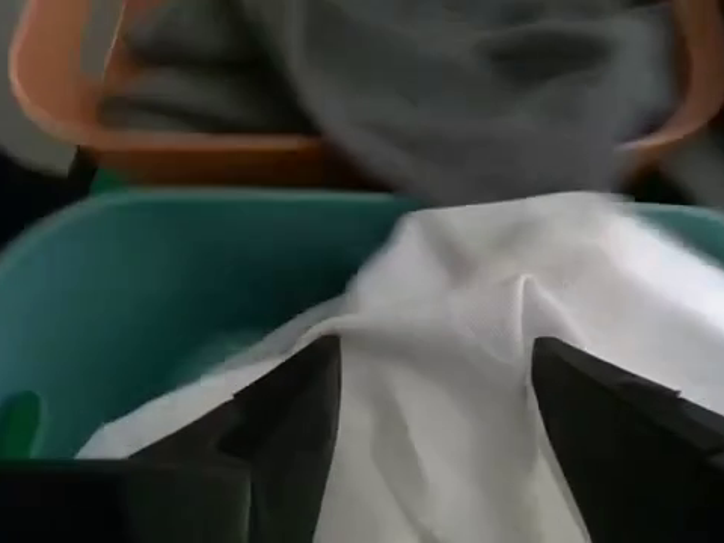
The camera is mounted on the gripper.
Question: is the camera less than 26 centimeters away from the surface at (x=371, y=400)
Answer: yes

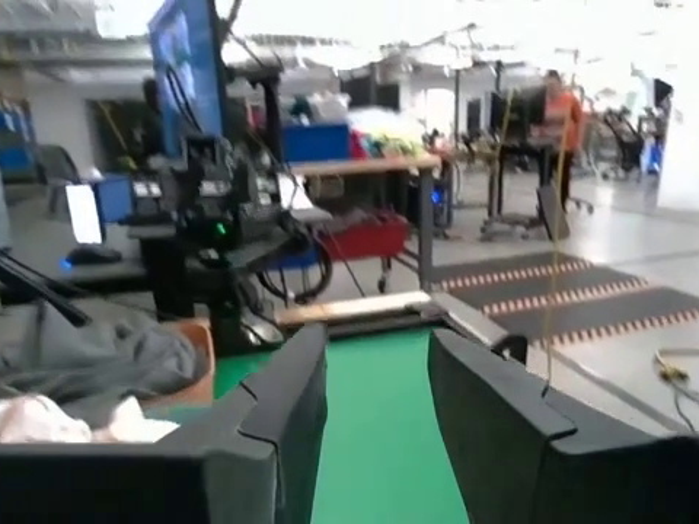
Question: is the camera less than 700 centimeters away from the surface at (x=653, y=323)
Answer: yes

